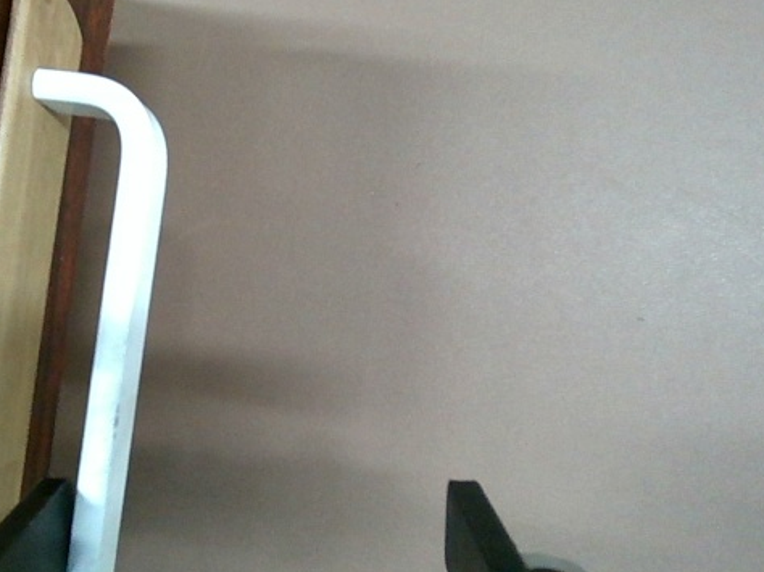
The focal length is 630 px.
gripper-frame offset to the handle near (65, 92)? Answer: Looks like 0.043 m to the left, 0.106 m up and 0.013 m back.
